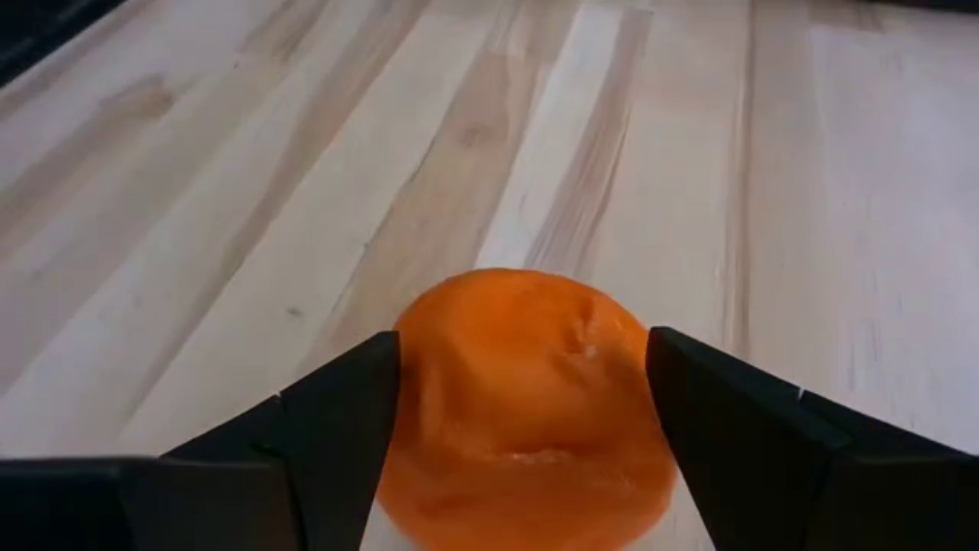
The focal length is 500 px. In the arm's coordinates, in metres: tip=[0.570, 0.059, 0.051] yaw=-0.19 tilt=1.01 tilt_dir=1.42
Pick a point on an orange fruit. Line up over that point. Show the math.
Orange fruit: at (528, 467)
Going straight down, the gripper lands at: (535, 358)
Error right in the picture ≈ -0.003 m
Error up in the picture ≈ -0.023 m
Picture right, in the arm's axes = (cos(yaw), sin(yaw)) = (cos(-0.19), sin(-0.19)) = (0.982, -0.189)
Picture up, in the arm's axes = (-sin(yaw), cos(yaw)) = (0.189, 0.982)
Move = error right * picture right + error up * picture up = -0.003 * (0.982, -0.189) + (-0.023) * (0.189, 0.982) = (-0.007, -0.022) m
Target = tip + move = (0.570, 0.059) + (-0.007, -0.022) = (0.563, 0.037) m
Length of the move = sqrt((-0.007)^2 + (-0.022)^2) = 0.023 m
Already lined up (within 0.02 m)? 0.023 >= 0.02, so no
